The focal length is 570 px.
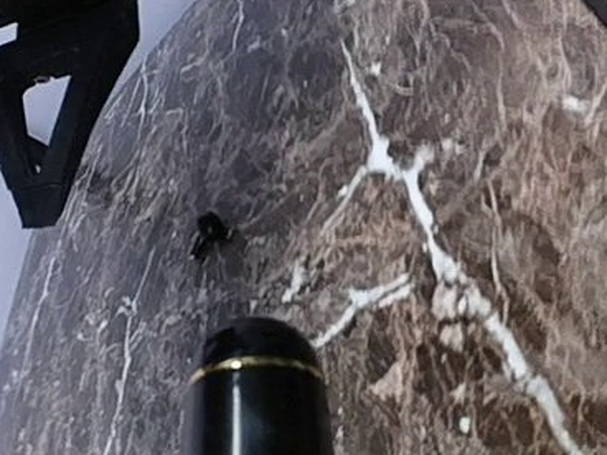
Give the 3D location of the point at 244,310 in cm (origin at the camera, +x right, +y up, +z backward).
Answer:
(-2.9, -4.2, -28.0)

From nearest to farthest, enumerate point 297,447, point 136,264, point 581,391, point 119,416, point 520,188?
point 297,447 < point 581,391 < point 520,188 < point 119,416 < point 136,264

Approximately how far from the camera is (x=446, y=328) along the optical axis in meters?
0.19

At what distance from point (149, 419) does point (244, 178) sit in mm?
153

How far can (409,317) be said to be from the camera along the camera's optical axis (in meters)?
0.20

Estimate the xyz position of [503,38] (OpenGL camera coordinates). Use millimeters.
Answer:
(86, 78, -220)

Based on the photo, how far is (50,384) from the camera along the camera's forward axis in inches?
17.60

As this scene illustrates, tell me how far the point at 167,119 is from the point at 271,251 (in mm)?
256

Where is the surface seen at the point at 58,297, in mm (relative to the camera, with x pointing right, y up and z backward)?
(-243, -72, -527)

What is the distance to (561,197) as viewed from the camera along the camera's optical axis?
173 millimetres

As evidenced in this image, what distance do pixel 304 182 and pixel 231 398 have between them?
22.1 centimetres

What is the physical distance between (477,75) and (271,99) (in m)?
0.16

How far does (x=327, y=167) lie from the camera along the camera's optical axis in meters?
0.28

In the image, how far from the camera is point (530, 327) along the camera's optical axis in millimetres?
163

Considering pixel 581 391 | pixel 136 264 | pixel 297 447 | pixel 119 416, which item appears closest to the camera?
pixel 297 447

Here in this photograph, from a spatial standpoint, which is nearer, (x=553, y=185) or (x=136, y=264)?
(x=553, y=185)

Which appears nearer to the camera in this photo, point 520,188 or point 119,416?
point 520,188

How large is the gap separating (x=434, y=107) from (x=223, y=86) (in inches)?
9.10

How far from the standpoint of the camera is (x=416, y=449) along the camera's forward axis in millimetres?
174

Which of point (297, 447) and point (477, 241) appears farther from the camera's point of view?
point (477, 241)

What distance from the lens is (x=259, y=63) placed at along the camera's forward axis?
1.293 ft

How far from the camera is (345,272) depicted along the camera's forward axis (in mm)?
238

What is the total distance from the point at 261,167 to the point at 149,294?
0.395 feet
